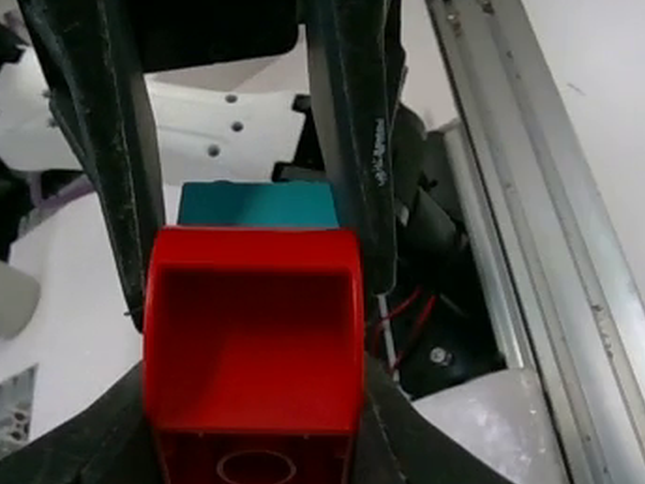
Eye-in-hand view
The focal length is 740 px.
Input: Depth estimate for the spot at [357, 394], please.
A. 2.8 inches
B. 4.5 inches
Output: B
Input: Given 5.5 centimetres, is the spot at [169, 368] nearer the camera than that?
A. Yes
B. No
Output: B
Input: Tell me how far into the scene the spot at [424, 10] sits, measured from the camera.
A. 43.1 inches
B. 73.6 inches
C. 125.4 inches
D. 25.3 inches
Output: D
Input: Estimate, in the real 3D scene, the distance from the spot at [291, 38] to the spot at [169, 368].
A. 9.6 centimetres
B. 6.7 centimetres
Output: A
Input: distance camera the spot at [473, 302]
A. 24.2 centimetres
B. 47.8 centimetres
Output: B
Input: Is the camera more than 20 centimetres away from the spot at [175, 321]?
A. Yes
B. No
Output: B
